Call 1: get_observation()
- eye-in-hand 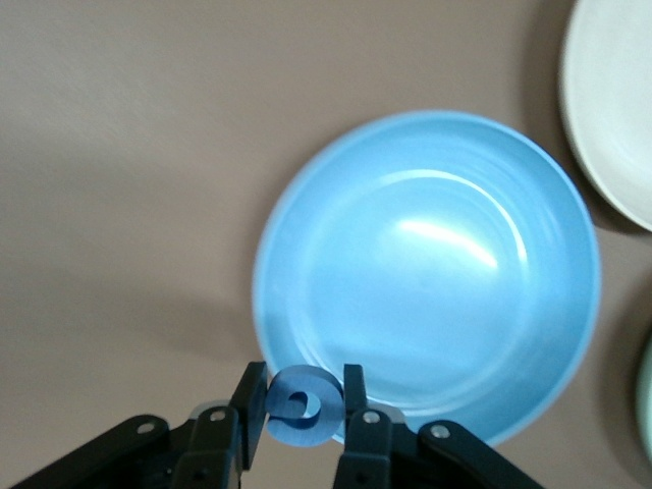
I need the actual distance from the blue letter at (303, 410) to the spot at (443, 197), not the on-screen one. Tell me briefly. Estimated: 14.9 cm.
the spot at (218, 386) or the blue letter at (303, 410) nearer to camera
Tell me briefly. The blue letter at (303, 410) is nearer.
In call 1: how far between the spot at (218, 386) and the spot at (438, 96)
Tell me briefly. I get 21.7 cm.
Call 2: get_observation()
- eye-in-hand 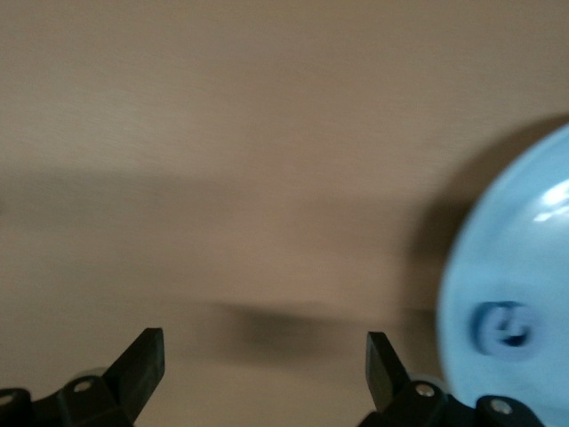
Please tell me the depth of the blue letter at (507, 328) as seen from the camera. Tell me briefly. I'd say 17.3 cm.
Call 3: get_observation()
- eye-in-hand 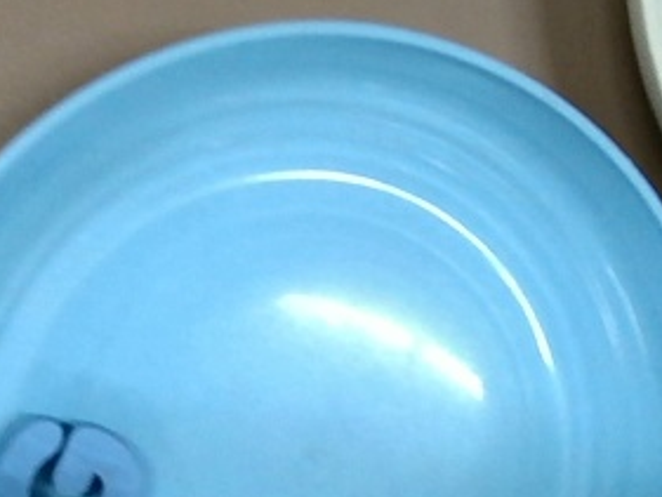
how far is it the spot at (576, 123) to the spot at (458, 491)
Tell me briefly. Close to 9.2 cm.
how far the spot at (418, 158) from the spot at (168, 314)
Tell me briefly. It comes to 6.8 cm.
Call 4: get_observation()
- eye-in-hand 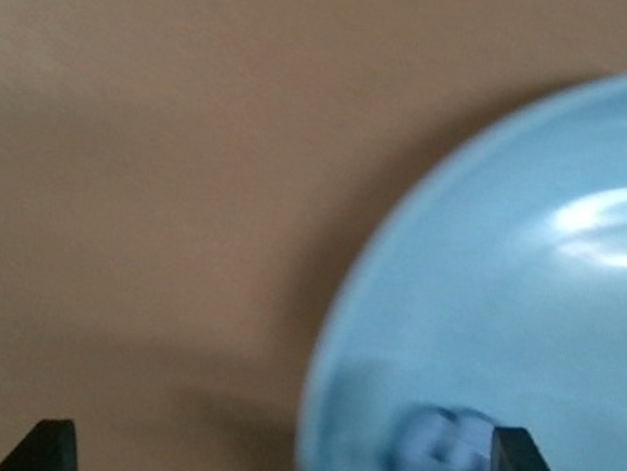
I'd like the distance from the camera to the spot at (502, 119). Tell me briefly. About 19.7 cm from the camera.
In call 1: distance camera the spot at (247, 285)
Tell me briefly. That's 23.2 cm.
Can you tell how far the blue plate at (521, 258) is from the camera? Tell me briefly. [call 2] Its depth is about 17.6 cm.
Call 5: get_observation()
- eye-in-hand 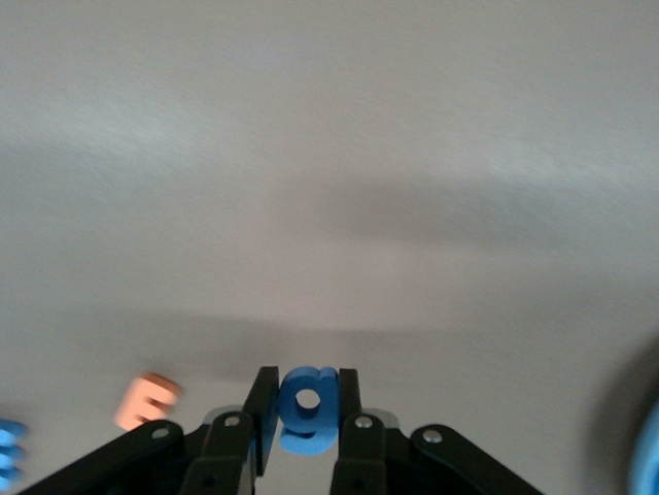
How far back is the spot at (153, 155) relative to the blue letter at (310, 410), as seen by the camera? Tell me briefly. It's 4.2 cm farther away.
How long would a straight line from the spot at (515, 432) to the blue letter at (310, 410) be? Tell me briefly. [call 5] Close to 14.3 cm.
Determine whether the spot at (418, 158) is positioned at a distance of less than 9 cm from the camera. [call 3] no
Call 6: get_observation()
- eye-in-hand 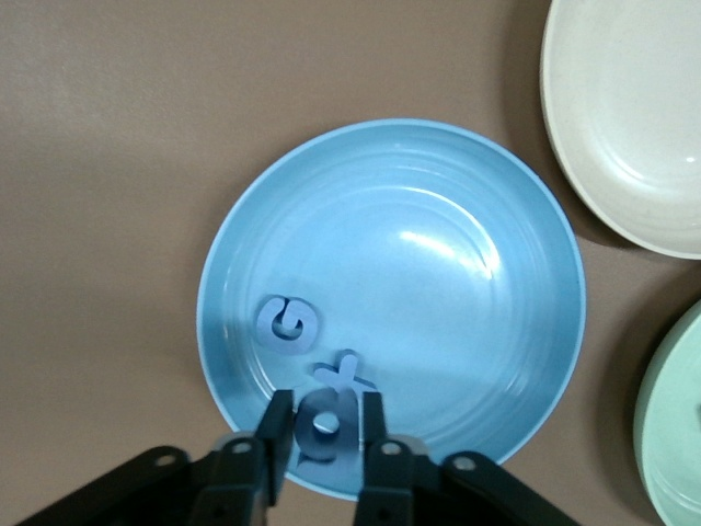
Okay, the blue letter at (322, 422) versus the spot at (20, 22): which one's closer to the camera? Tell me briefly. The blue letter at (322, 422), by the look of it.
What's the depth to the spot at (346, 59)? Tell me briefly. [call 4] The depth is 19.4 cm.
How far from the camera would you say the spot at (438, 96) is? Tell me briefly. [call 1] About 23.1 cm from the camera.
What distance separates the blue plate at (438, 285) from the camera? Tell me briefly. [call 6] I'd say 23.4 cm.
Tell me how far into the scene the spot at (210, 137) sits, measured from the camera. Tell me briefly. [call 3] I'd say 20.2 cm.
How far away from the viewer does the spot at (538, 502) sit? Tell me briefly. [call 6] 9.6 cm, roughly.
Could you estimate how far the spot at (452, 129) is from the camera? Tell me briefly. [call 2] The spot at (452, 129) sits about 17.5 cm away.
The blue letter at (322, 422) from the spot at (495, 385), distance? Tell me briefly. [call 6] 13.3 cm or so.
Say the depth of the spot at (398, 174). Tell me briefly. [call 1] That's 22.7 cm.
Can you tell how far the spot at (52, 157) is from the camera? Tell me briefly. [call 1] Approximately 21.2 cm.
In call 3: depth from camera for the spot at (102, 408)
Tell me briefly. I'd estimate 20.1 cm.
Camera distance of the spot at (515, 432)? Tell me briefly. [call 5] It's about 22.7 cm away.
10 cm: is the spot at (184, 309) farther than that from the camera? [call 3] yes
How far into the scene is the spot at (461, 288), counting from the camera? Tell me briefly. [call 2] Estimated at 17.7 cm.
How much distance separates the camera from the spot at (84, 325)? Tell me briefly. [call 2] The depth is 19.4 cm.
